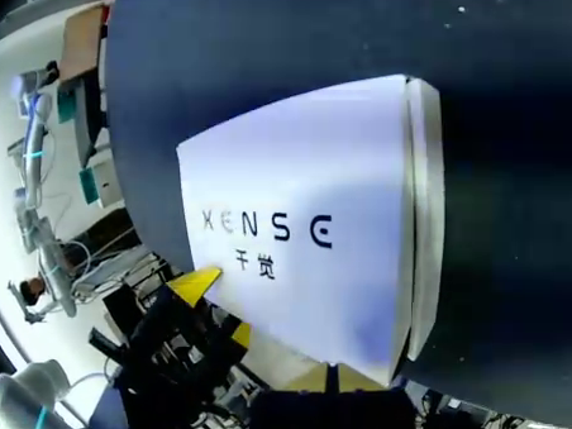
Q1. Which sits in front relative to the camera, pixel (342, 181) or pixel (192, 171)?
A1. Pixel (342, 181)

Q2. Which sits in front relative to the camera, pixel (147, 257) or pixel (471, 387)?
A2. Pixel (471, 387)

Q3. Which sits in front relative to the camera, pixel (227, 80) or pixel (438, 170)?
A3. Pixel (438, 170)

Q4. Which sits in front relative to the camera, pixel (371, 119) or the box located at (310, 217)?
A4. Pixel (371, 119)

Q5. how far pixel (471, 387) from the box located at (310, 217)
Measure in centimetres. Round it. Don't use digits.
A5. Eighteen centimetres

